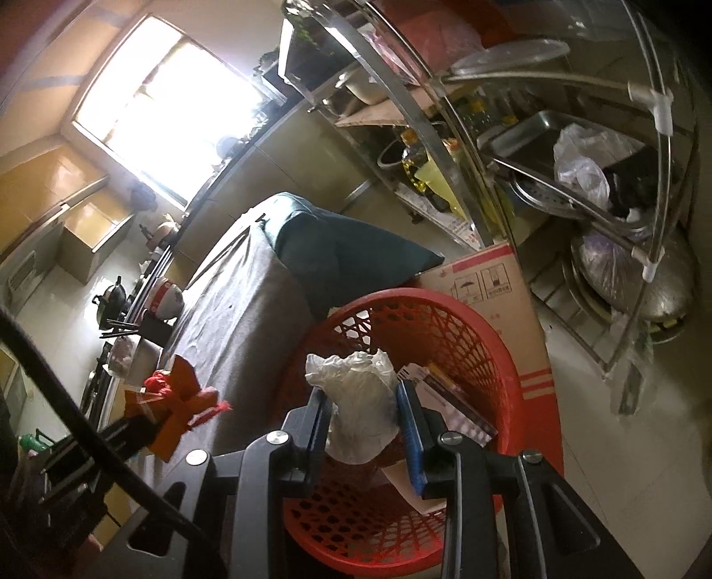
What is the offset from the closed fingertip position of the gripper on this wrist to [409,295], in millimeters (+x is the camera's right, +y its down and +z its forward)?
(40, -51, 99)

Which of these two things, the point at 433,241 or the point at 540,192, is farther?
the point at 433,241

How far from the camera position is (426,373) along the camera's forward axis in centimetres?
23.2

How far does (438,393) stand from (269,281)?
20.6 cm

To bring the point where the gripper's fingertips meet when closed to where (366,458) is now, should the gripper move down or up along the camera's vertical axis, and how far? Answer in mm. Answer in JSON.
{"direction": "down", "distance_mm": 26}

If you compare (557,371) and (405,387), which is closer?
(405,387)

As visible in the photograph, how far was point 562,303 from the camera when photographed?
0.557m

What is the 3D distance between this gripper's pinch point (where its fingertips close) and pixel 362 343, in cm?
15.9

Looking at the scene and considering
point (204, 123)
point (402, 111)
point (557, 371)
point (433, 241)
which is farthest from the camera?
point (204, 123)

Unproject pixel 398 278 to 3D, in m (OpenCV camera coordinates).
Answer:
(0.059, -0.055, 0.422)

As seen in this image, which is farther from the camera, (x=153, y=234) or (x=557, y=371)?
(x=153, y=234)

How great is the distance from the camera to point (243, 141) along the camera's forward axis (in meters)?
1.351

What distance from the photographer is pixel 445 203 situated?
0.761 metres

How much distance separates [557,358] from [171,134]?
266.1 centimetres

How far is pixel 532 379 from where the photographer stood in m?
0.242

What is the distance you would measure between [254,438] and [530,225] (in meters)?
0.701

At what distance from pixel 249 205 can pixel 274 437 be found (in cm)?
171.0

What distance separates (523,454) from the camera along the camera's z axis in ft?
0.211

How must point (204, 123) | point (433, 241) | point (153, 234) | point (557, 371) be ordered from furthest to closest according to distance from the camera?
point (153, 234) > point (204, 123) > point (433, 241) > point (557, 371)

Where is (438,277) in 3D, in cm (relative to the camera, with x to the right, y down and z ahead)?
(11.6, -5.4, 39.5)

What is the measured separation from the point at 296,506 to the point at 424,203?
0.920 m

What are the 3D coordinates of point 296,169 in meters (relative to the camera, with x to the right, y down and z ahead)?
(-0.381, -0.851, 1.425)

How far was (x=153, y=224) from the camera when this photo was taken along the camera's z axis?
1.699 meters

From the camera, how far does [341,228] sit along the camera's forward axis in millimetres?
405

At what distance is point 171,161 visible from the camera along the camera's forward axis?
158.0 centimetres

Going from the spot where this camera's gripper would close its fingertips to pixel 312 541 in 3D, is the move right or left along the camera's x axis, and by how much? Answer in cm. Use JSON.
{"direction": "left", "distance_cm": 4.0}

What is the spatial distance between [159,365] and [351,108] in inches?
37.74
